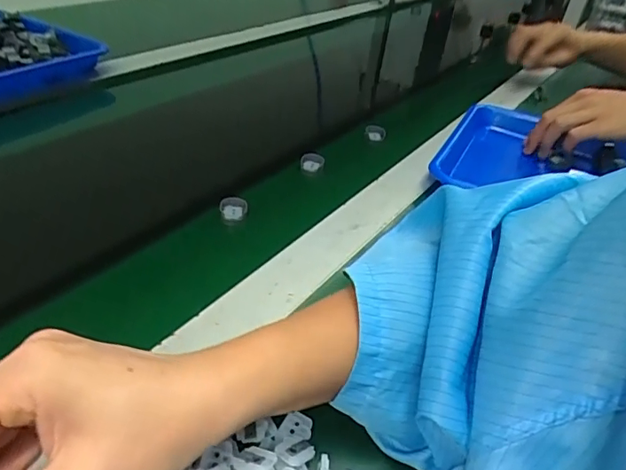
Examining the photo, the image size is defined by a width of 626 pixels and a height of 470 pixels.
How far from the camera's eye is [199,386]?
21.3cm

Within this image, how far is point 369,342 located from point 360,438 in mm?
68

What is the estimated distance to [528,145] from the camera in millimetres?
606

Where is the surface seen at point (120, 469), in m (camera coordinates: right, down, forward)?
(-0.070, 0.086, 0.185)

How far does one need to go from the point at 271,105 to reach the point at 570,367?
0.953 meters

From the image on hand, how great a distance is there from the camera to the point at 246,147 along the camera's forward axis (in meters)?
1.229

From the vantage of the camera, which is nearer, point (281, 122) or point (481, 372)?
point (481, 372)

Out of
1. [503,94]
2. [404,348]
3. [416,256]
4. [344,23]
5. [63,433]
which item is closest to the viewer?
[63,433]

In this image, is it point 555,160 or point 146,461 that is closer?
point 146,461

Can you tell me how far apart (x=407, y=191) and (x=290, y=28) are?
25.40 inches

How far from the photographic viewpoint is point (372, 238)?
0.460m

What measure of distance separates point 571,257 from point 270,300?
21.5 cm

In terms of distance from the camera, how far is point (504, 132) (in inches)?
26.04

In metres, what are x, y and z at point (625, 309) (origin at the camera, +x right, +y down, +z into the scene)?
(0.137, 0.032, 0.222)

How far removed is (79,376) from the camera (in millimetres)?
189

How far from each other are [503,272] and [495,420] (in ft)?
0.240

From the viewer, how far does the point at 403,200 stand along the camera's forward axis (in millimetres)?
512

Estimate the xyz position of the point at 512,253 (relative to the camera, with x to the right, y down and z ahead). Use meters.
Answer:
(0.104, 0.009, 0.265)

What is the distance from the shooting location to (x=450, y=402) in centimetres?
24.7

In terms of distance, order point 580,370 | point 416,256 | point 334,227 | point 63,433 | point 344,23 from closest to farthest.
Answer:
point 63,433
point 580,370
point 416,256
point 334,227
point 344,23

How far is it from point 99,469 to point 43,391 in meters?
0.034

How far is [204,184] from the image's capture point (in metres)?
1.305

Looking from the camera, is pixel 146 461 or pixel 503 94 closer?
pixel 146 461
